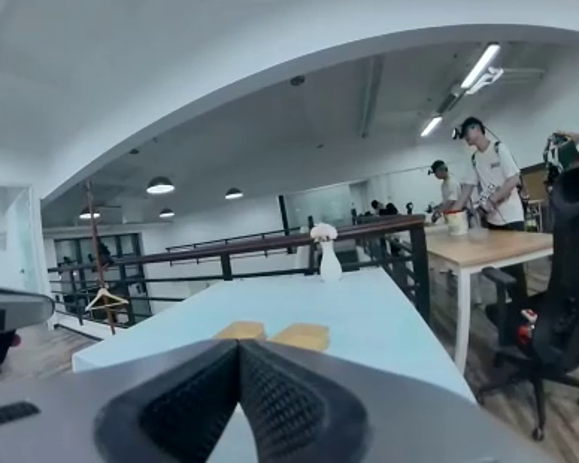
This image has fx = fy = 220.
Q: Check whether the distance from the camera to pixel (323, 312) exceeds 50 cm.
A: Yes
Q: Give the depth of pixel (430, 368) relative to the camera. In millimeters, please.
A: 377 mm
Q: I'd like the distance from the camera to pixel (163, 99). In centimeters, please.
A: 157.6 cm
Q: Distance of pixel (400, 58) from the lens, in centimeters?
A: 320.1 cm
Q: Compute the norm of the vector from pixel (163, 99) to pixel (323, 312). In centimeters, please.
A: 202.4 cm
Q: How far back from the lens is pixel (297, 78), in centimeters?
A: 256.7 cm
